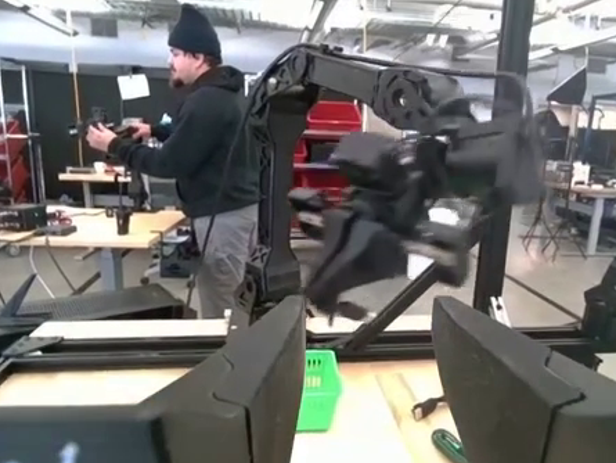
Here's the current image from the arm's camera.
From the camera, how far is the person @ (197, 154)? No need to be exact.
roughly 58 inches
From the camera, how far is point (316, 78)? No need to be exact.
roughly 21 inches
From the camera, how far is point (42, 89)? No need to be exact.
roughly 160 inches
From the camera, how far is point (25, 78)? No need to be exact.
roughly 158 inches
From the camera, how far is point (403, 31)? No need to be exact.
roughly 188 inches
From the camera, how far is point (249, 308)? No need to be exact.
roughly 26 inches
